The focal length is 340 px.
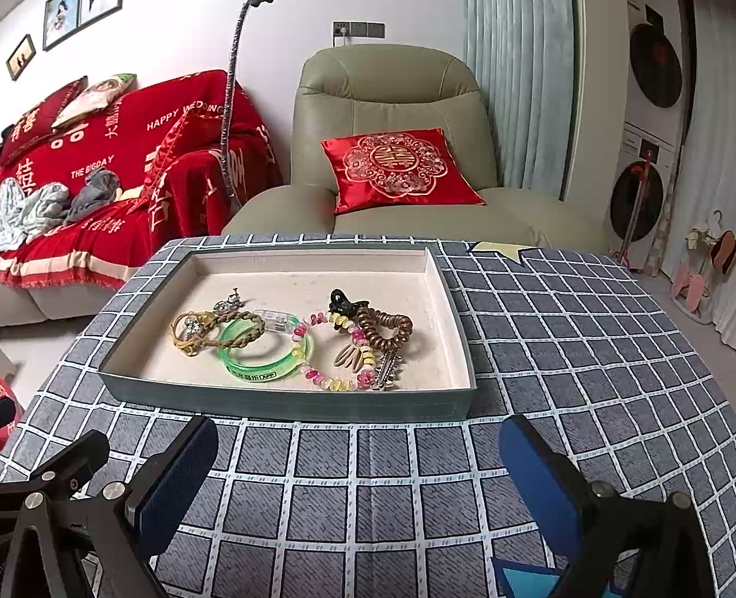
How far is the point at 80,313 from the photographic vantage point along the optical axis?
0.96m

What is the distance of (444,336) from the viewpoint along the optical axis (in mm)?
291

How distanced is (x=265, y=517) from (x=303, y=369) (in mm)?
111

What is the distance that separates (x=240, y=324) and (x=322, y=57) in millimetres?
1251

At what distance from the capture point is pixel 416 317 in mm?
318

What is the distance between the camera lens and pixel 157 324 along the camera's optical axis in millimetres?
293

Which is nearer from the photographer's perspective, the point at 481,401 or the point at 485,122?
the point at 481,401

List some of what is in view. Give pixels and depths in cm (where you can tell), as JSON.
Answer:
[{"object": "green armchair", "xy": [394, 143], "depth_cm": 97.0}, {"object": "pastel bead bracelet", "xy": [331, 374]}, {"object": "brown coiled band", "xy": [385, 331]}, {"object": "green bangle", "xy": [259, 372]}, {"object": "grey-green tray", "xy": [285, 404], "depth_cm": 20.7}]

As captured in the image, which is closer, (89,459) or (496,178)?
(89,459)

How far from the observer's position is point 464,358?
0.23m

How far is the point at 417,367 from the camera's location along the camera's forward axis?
0.26m

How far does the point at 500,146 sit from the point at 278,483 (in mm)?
1404

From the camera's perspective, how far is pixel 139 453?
18.1 centimetres

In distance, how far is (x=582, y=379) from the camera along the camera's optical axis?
24.9 centimetres

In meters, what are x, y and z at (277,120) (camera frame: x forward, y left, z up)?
(1.476, 0.444, 0.909)

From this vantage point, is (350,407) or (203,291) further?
(203,291)

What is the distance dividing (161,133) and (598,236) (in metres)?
1.71

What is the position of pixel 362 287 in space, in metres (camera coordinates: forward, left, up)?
(0.359, 0.006, 0.012)
